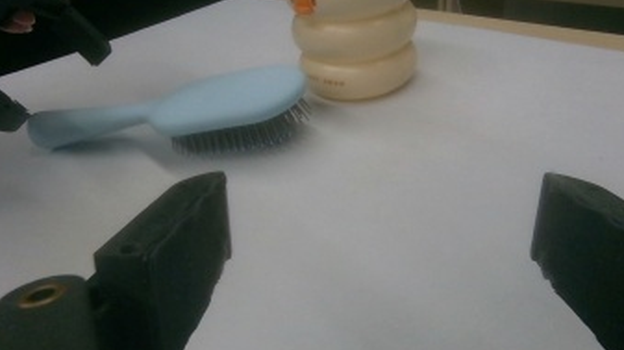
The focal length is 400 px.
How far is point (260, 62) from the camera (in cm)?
42.4
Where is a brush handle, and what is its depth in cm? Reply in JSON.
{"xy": [63, 126], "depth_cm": 30.7}
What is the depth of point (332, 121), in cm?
31.5
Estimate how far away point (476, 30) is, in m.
0.43
